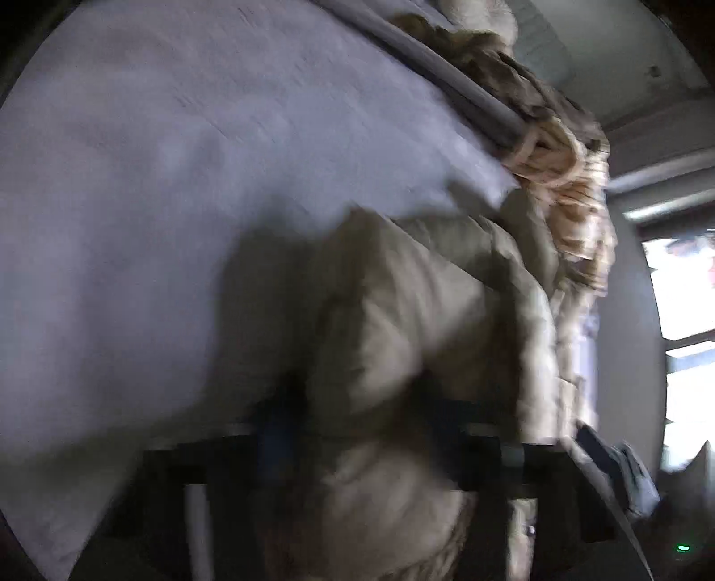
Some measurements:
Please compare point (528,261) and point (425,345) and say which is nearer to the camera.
point (425,345)

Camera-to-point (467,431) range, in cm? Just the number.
7.4

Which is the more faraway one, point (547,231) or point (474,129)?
point (474,129)

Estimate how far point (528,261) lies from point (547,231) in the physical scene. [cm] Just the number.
4.3

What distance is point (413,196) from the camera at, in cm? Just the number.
18.5

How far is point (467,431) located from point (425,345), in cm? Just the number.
4.0

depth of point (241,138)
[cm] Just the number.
11.1

